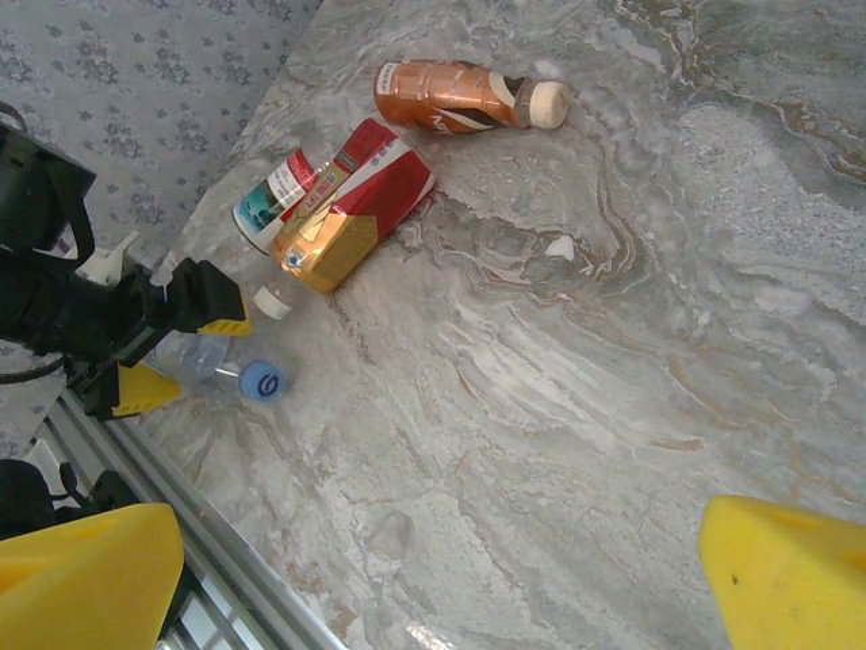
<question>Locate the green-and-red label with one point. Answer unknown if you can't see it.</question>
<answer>(278, 201)</answer>
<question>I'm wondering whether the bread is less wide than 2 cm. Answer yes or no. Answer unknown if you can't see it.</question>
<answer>unknown</answer>
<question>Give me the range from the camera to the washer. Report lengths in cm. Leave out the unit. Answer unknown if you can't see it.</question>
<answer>unknown</answer>
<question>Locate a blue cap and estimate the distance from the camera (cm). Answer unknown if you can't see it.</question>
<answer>(265, 383), 43.7 cm</answer>
